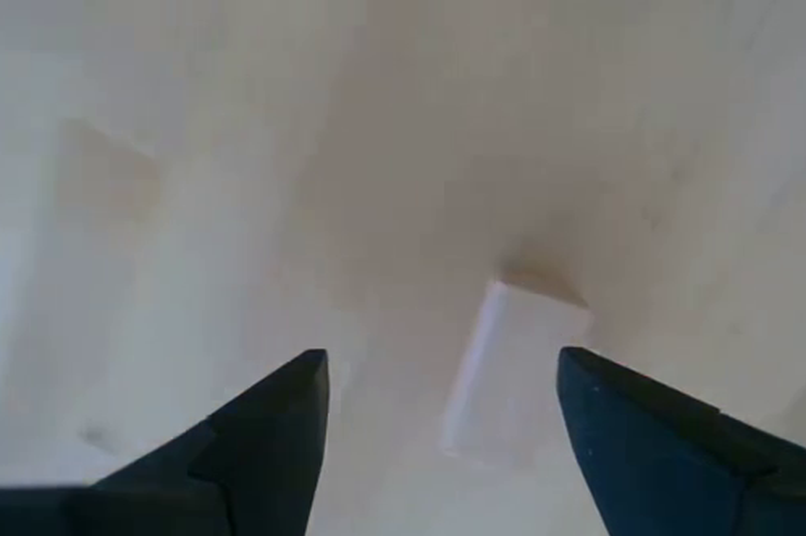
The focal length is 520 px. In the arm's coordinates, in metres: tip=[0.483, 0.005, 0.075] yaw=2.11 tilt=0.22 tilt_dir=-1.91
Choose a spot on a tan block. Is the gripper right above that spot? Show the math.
Tan block: at (503, 370)
Going straight down, the gripper lands at: (454, 302)
Offset right in the picture ≈ 0.017 m
Offset up in the picture ≈ -0.018 m
Picture right, in the arm's axes = (cos(yaw), sin(yaw)) = (cos(2.11), sin(2.11)) = (-0.513, 0.858)
Picture up, in the arm's axes = (-sin(yaw), cos(yaw)) = (-0.858, -0.513)
Move = offset right × picture right + offset up × picture up = 0.017 × (-0.513, 0.858) + (-0.018) × (-0.858, -0.513) = (0.007, 0.024) m
Target = tip + move = (0.483, 0.005) + (0.007, 0.024) = (0.490, 0.029) m
Length of the move = √(0.007² + 0.024²) = 0.025 m
Lined up (within 0.02 m)? 0.025 ≥ 0.02, so no
